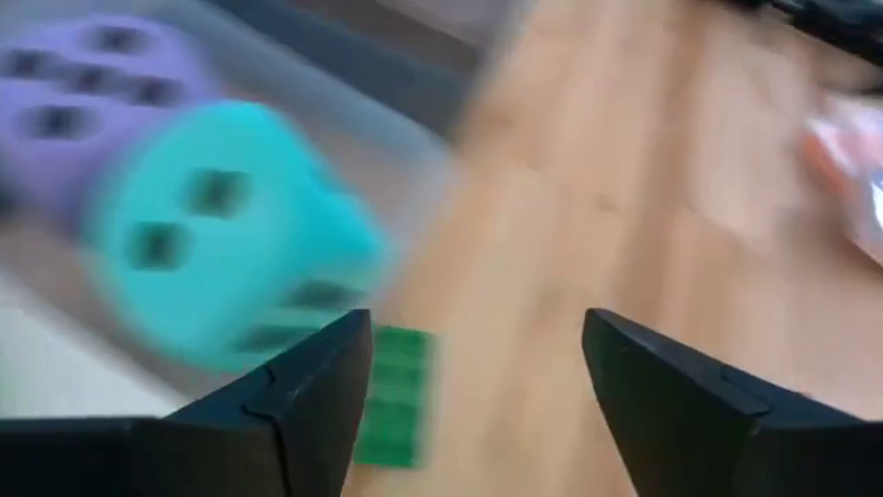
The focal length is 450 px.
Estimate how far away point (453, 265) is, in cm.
26.5
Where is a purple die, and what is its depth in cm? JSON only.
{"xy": [76, 95], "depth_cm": 16.6}
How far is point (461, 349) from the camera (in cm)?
24.5
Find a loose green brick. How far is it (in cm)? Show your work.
Pixel: (391, 401)
Edges: (385, 465), (404, 329)
Span in pixels = sqrt((404 - 385)^2 + (465 - 329)^2) = 137 px
True span: about 6.1 cm
Distance = focal length * true span / span in pixels = 450 * 6.1 / 137 = 20.0 cm
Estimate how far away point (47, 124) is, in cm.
15.9
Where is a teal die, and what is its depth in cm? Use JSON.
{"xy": [221, 249], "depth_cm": 14.4}
